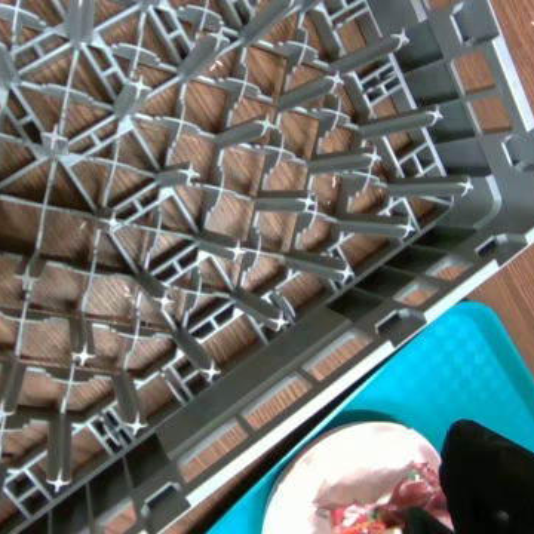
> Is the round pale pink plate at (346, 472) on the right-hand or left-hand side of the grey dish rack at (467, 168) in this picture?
Left.
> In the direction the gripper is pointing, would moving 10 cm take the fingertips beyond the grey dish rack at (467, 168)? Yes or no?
No.
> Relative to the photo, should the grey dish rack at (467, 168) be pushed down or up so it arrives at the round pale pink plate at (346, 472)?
Down.
